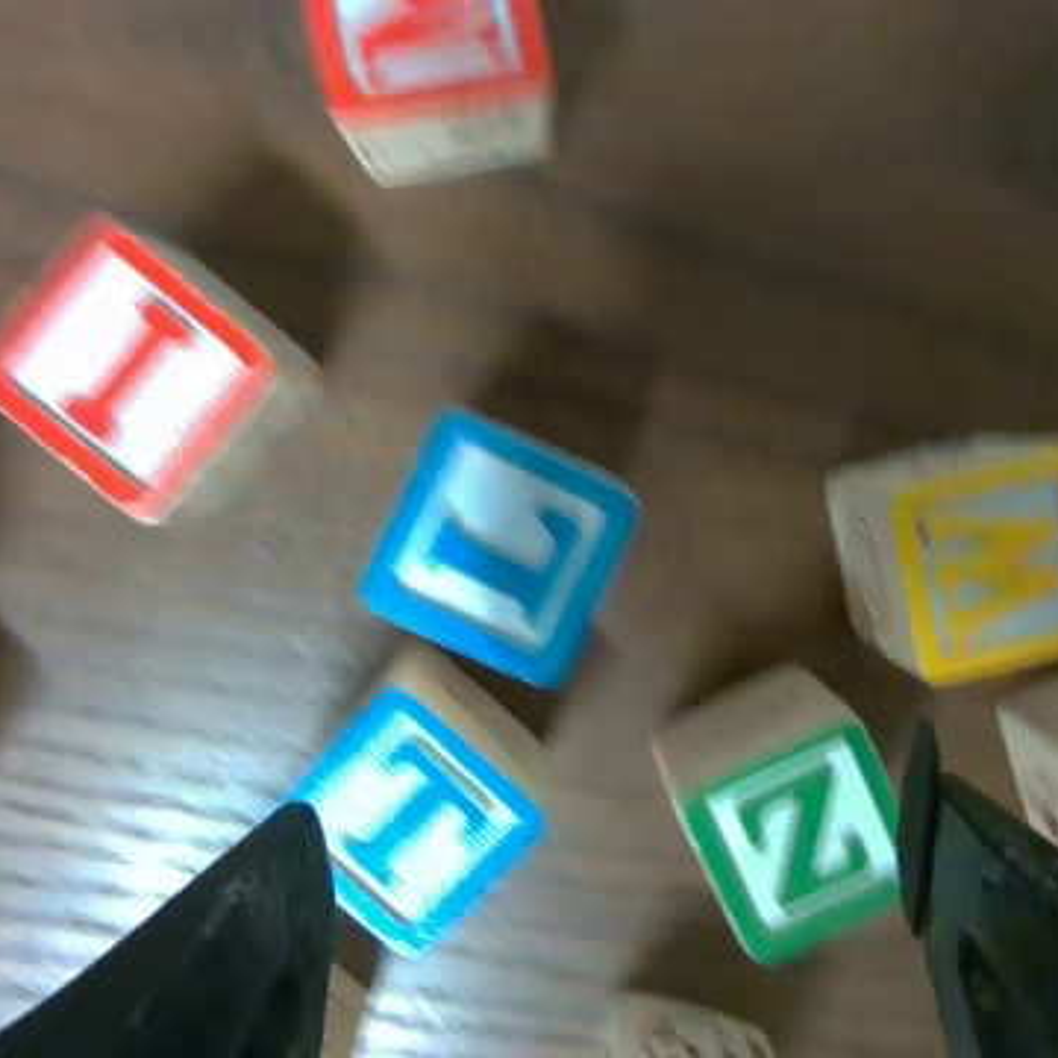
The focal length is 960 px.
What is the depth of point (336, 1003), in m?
0.17
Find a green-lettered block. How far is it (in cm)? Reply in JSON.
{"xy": [771, 765], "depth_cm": 14.0}
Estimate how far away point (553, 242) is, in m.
0.16
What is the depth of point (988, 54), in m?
0.16
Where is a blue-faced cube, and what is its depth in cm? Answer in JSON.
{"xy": [504, 545], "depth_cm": 13.4}
